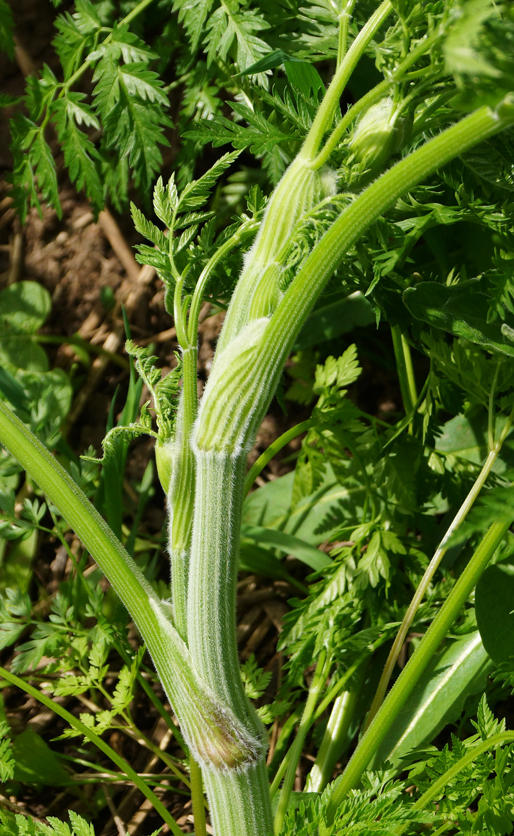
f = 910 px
Width of the broad green leaf @ x=436, y=697 please. Measure in metres. A rough figure will do. Number only.
Answer:
0.02
How long does the ribbed stem @ x=183, y=492 measure from end to end? Measure in metres. A rough figure will do. Number only.
Answer:
0.09
How much distance lies between the broad green leaf @ x=436, y=697 and the ribbed stem @ x=183, y=492, point to point? Measure in metres. A rough figure will do. Number only.
Answer:
0.14
distance from the flower bud cluster @ x=379, y=134 to the curved stem @ x=373, y=98? Measure in metres. A rough figure will do. Number only.
Answer:
0.01
